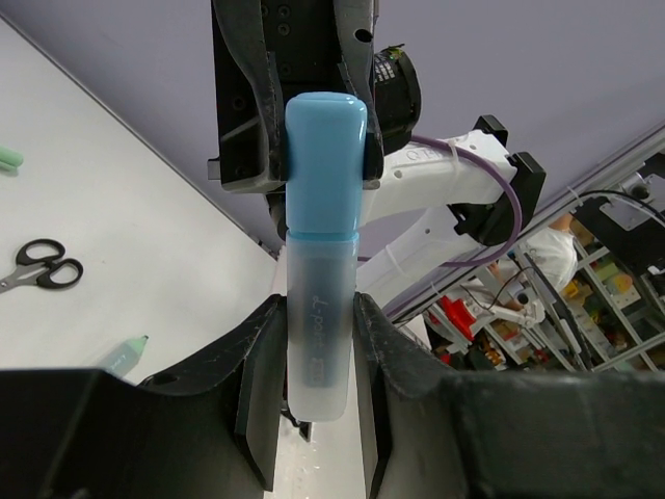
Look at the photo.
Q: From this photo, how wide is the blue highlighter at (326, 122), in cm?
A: 2.4
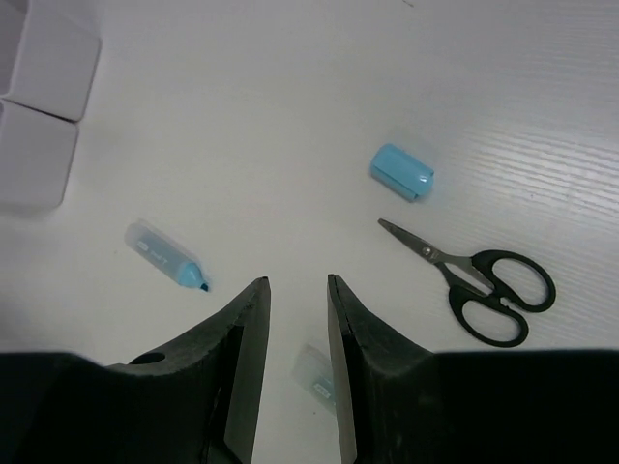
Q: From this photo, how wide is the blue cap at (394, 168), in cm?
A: 2.5
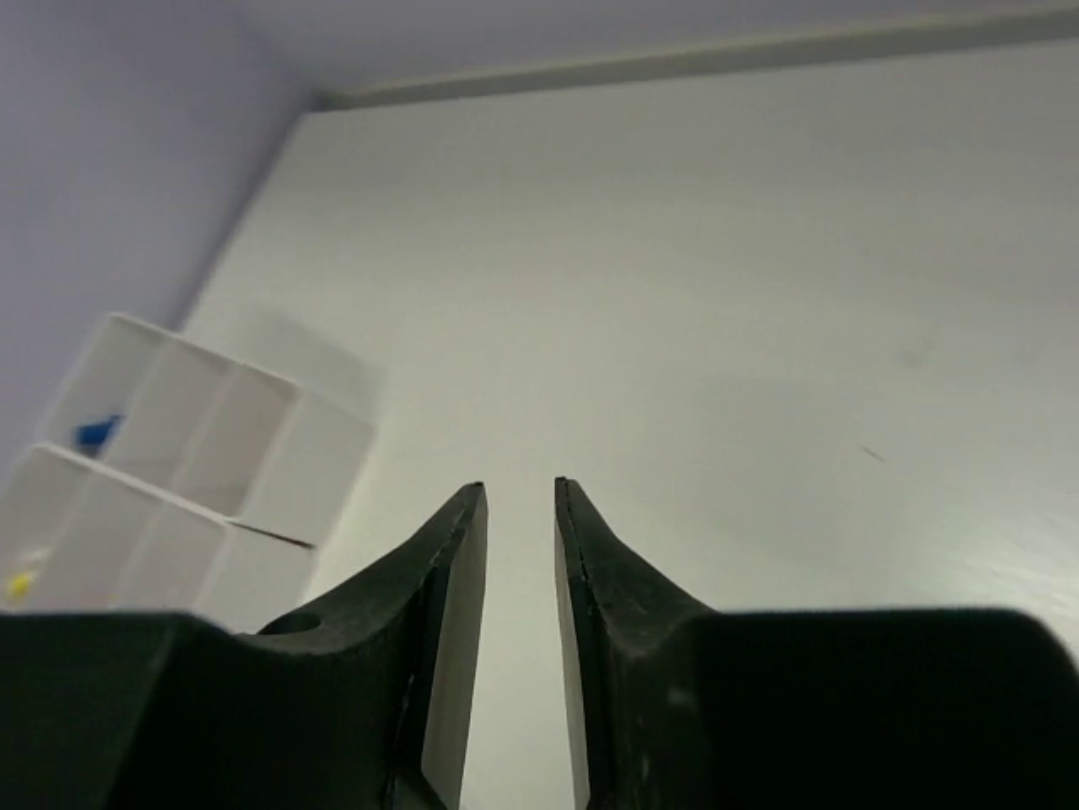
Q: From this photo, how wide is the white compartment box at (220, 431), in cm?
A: 9.1
